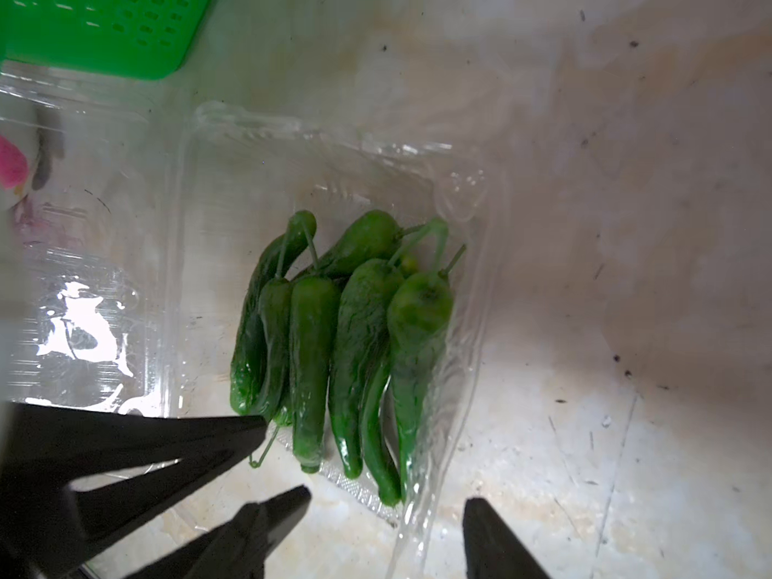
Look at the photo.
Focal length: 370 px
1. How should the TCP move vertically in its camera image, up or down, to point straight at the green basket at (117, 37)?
up
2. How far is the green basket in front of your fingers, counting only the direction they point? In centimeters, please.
approximately 15.8 centimeters
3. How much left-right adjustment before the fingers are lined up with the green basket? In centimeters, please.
12.1 centimeters left
